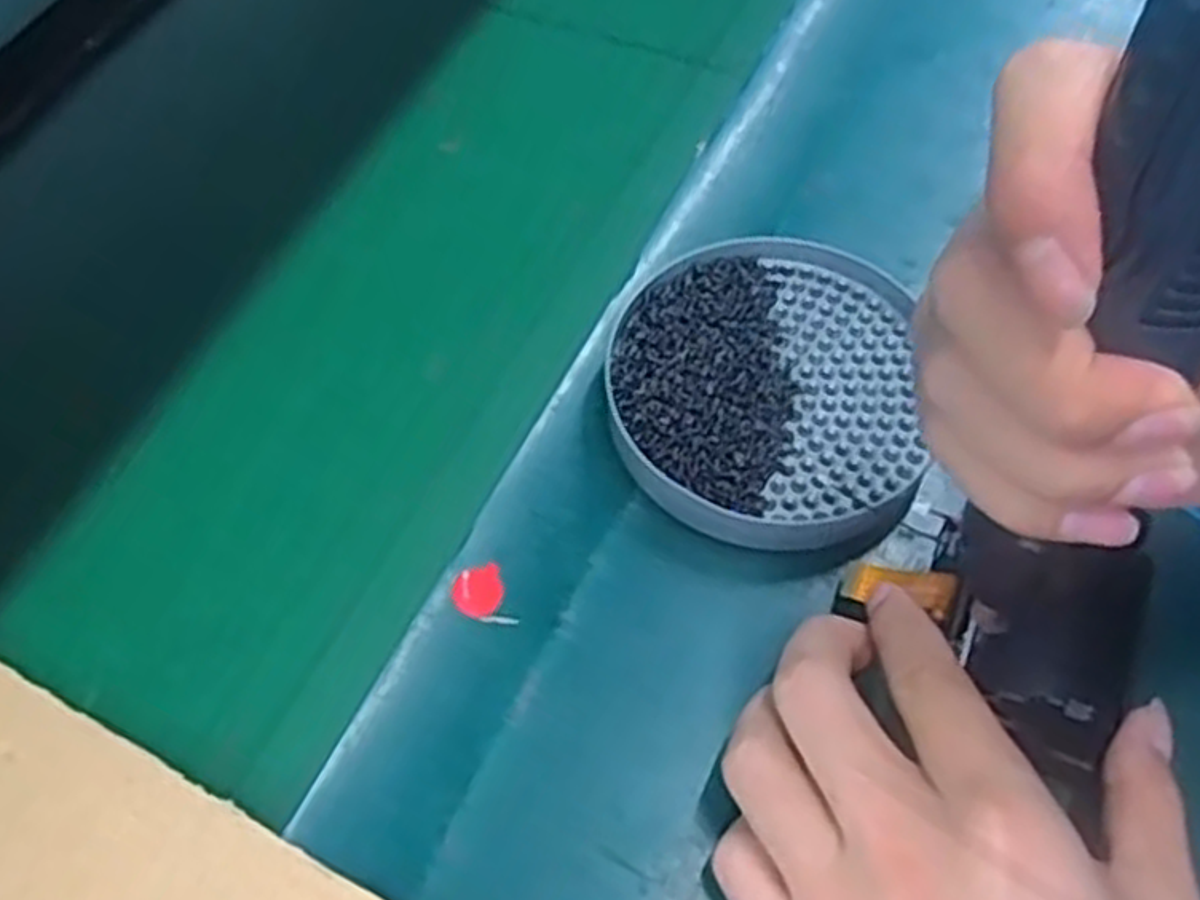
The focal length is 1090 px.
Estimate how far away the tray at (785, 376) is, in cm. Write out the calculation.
Edge pixels: (603, 391), (915, 391)
True span ≈ 10.8 cm
Span in the image = 915 - 603 = 312 px
Distance from the camera = focal length × true span / span in the image = 1090 × 10.8 / 312 = 37.7 cm
